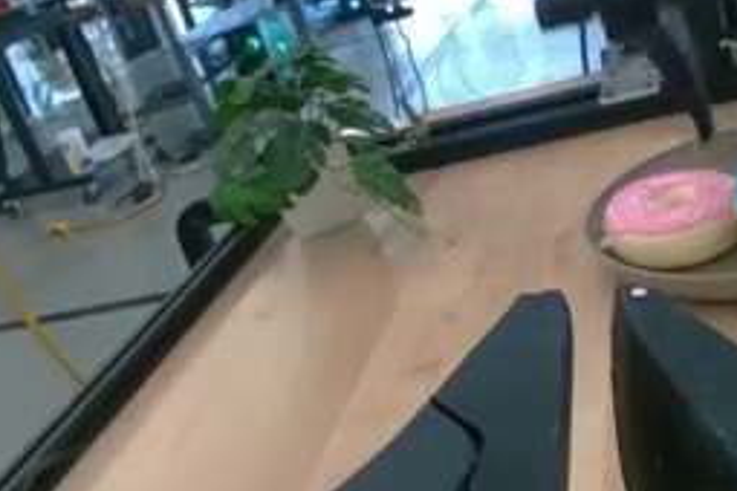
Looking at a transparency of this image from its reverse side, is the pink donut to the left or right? left
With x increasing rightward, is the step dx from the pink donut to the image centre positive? no
